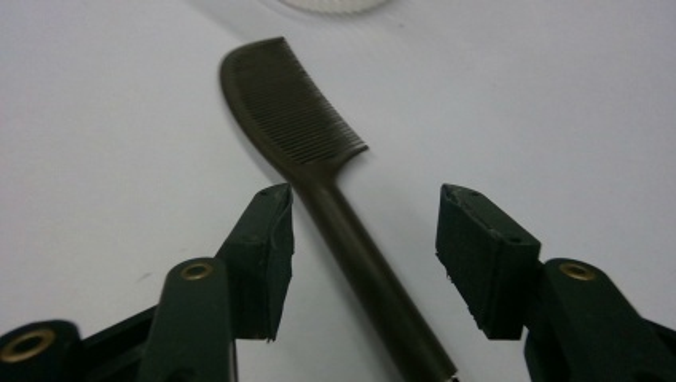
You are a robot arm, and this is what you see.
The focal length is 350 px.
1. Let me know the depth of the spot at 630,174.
185 millimeters
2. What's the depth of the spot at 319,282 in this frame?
151 millimeters
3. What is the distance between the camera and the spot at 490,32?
234 millimeters
